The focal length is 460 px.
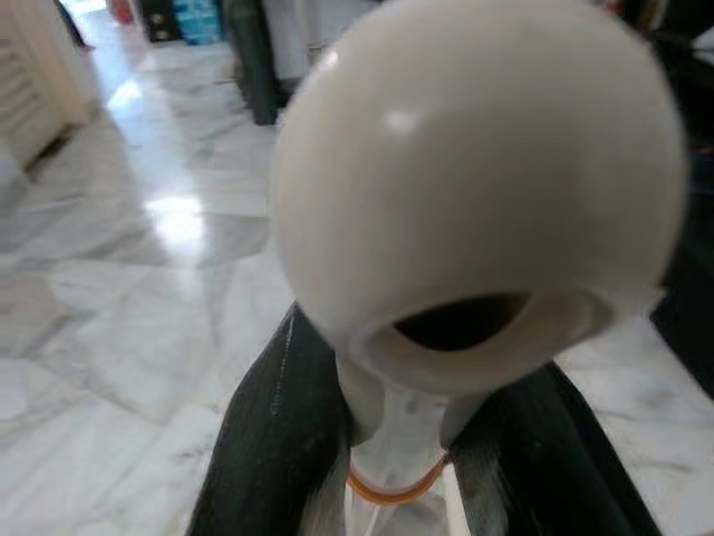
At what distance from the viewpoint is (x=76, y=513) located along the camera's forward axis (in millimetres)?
814

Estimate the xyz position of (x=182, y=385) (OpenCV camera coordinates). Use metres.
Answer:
(-0.395, 0.262, 0.994)

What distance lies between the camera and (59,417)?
37.55 inches

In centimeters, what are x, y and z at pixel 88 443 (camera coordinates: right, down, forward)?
(-54.9, 35.6, 90.4)

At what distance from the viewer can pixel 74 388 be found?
1.010m

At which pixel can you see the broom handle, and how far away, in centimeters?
(481,190), 4.7 centimeters

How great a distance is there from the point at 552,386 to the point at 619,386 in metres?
1.008

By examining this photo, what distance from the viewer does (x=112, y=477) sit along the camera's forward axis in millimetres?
854

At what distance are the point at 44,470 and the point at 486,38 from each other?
1.117m

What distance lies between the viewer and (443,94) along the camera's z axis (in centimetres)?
4.7

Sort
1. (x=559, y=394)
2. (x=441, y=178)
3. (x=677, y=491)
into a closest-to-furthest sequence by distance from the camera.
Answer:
1. (x=441, y=178)
2. (x=559, y=394)
3. (x=677, y=491)

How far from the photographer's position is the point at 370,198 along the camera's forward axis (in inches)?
1.96

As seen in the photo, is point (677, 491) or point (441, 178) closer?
point (441, 178)

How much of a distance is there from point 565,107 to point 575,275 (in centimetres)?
1.8

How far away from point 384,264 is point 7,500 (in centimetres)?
111.5

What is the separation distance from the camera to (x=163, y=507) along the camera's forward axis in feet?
2.659

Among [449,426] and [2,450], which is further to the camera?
[2,450]

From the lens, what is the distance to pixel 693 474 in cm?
79.9
